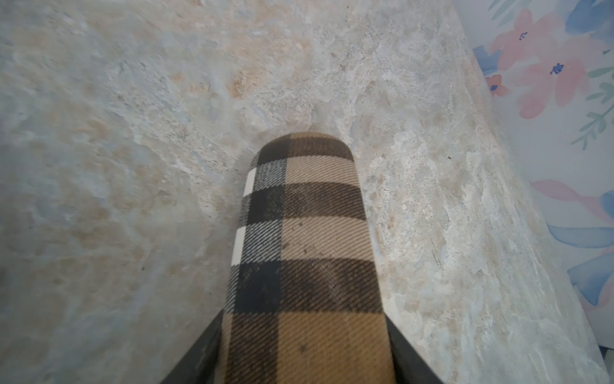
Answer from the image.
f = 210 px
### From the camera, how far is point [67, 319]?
About 8.7 cm.

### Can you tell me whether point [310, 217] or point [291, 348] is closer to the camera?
Point [291, 348].

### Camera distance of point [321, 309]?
About 7.3 cm.

